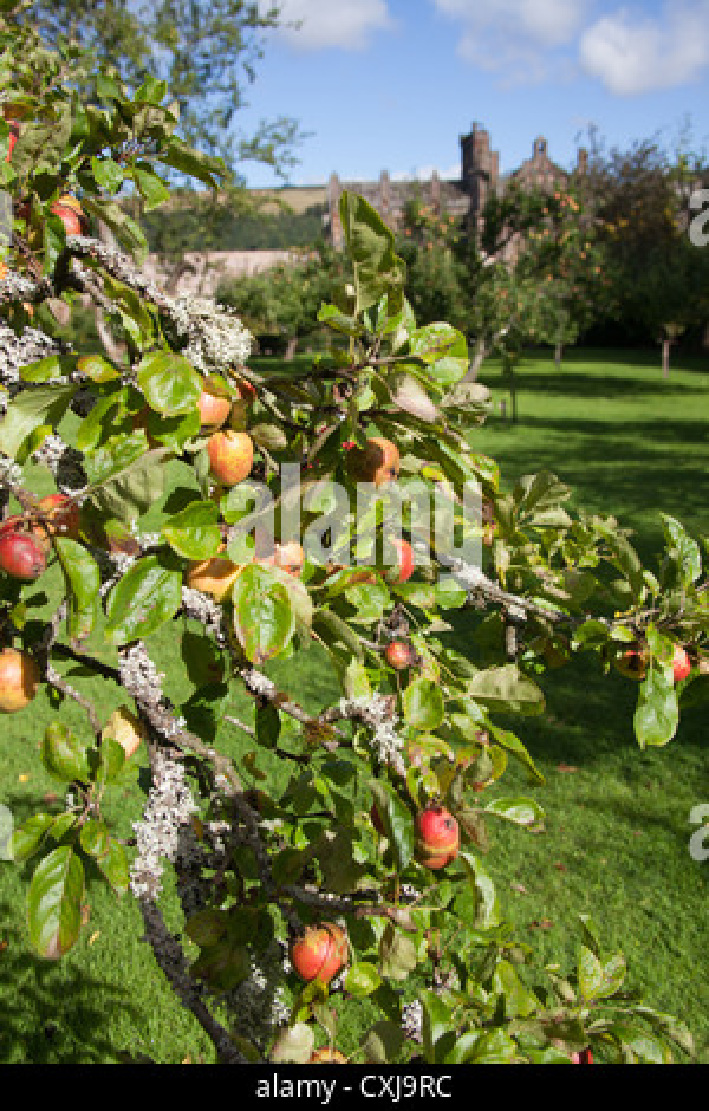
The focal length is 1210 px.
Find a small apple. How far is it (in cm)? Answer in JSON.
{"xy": [436, 837], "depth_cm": 95.8}
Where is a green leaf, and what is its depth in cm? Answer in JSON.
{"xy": [372, 256], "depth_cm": 88.5}
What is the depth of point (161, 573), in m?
0.90
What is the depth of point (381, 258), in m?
0.89
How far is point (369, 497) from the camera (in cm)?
99.8
